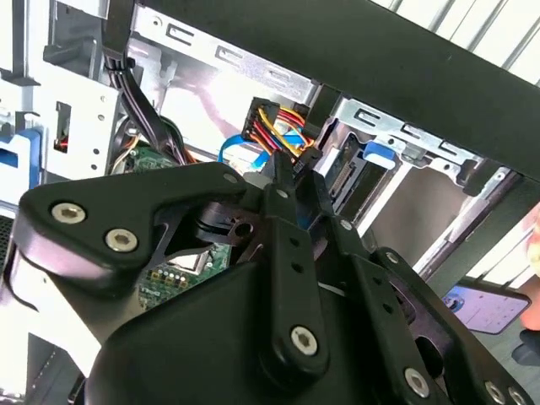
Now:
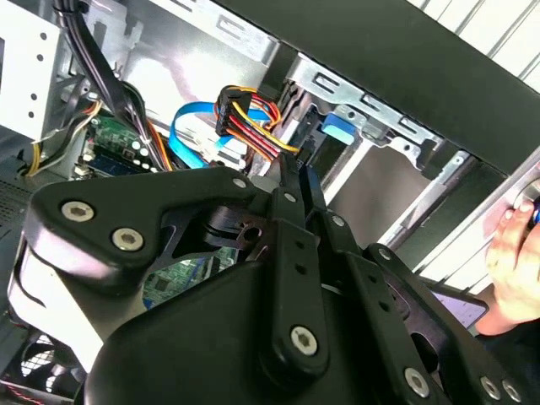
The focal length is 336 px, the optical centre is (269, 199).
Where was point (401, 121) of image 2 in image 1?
[441, 145]
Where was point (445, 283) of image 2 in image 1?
[483, 279]
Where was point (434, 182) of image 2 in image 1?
[477, 198]
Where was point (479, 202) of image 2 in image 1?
[523, 214]
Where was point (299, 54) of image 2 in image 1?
[340, 94]
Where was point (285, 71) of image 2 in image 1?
[328, 110]
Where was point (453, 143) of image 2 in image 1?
[494, 161]
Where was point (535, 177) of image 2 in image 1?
out of view
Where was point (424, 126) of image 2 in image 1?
[464, 147]
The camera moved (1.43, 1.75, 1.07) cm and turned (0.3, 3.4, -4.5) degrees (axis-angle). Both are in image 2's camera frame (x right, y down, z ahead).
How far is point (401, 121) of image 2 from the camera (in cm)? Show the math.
In image 1: (441, 145)
Lens distortion: small
Without the rotation = (441, 145) rotated by (-0.3, -3.4, 4.5) degrees = (420, 161)
Parallax in y = 161 − 121 = 40 px
Pixels from centre = 161 − 199 = -38 px
Depth = (focal length × move down − pixels from centre × move ahead) ÷ parallax = (336 × 1.75 − (-38) × 1.07) ÷ 40 = (588 − (-40.66)) ÷ 40 = 628.66 ÷ 40 = 15.7 cm
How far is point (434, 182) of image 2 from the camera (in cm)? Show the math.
In image 1: (477, 198)
Lens distortion: small
Without the rotation = (477, 198) rotated by (-0.3, -3.4, 4.5) degrees = (450, 215)
Parallax in y = 215 − 182 = 33 px
Pixels from centre = 215 − 199 = 16 px
Depth = (focal length × move down − pixels from centre × move ahead) ÷ parallax = (336 × 1.75 − 16 × 1.07) ÷ 33 = (588 − 17.12) ÷ 33 = 570.88 ÷ 33 = 17.3 cm
